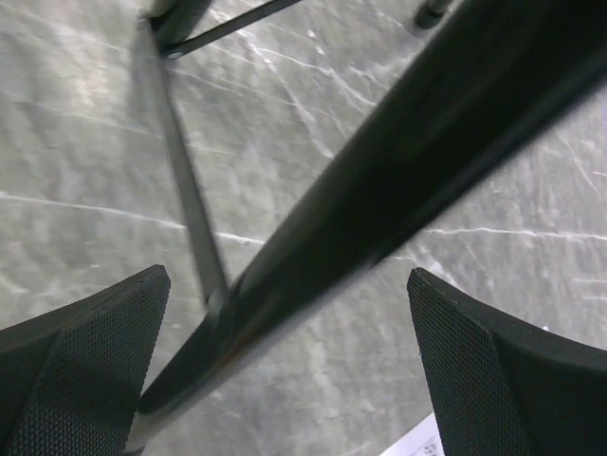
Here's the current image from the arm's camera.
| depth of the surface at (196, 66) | 206 mm |
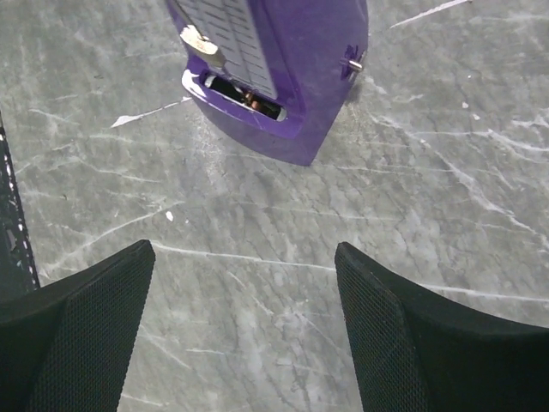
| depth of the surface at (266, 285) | 279 mm |
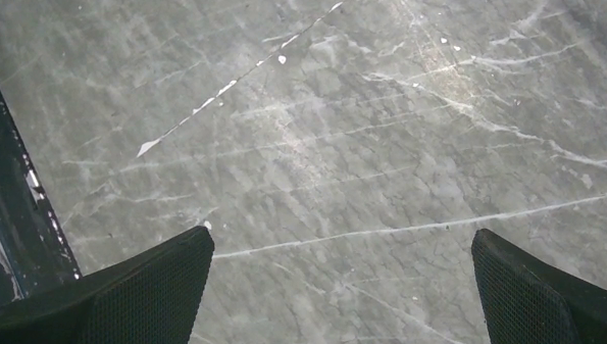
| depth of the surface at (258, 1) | 356 mm |
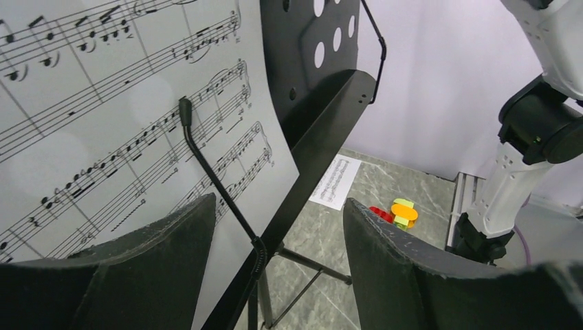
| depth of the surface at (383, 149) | 926 mm |
